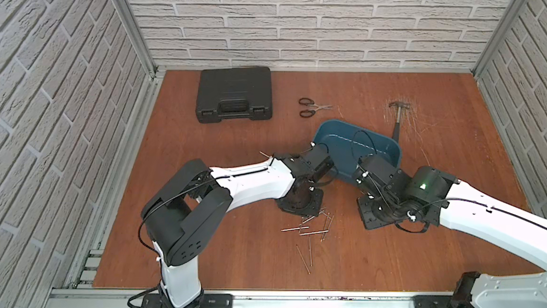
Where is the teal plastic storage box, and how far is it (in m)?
(346, 144), 1.041 m
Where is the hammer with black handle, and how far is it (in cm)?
(400, 106), 112.2 cm
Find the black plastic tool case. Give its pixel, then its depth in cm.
(224, 93), 110.5 cm
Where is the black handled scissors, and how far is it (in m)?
(306, 113), 1.111 m
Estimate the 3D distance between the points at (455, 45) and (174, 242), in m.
1.091
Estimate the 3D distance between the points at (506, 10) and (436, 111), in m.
0.376
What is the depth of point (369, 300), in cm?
78.6
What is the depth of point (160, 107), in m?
1.128
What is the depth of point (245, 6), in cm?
107.7
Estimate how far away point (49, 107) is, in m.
0.757
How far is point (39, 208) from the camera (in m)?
0.734
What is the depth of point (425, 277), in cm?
81.5
